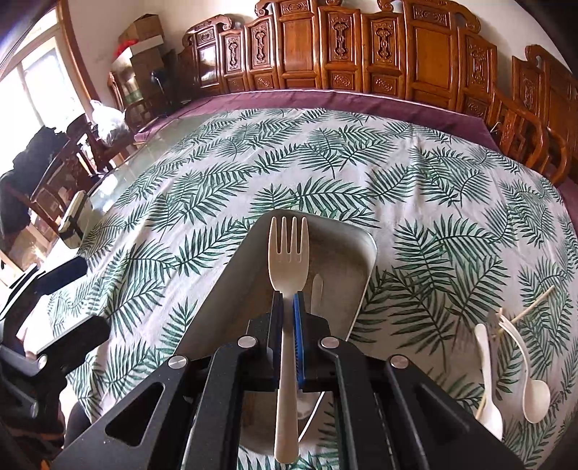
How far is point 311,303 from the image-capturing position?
0.717 ft

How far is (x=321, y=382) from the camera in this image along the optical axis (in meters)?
0.067

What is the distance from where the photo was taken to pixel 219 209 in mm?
329

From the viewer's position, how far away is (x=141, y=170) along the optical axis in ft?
1.638

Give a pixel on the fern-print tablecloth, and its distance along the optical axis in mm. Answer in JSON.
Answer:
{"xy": [325, 163], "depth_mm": 355}

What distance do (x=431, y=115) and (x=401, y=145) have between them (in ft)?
1.929

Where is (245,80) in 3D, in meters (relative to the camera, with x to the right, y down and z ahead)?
(-0.271, -1.045, 1.126)

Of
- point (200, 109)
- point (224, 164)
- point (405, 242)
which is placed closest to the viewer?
point (405, 242)

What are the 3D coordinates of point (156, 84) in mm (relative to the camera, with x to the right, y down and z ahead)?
(-969, -1177, 1105)

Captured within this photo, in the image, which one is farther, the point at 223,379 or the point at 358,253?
the point at 358,253

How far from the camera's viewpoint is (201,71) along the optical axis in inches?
46.88

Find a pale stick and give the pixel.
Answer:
(535, 302)

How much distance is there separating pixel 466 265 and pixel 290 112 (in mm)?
530

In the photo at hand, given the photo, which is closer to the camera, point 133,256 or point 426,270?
point 426,270

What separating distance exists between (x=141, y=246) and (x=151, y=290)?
96 mm

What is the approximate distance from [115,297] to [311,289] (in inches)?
11.53

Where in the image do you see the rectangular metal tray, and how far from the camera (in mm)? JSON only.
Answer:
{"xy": [365, 268], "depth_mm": 222}

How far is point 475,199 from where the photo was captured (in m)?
0.259

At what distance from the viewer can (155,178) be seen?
0.437 metres

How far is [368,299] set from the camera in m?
0.212
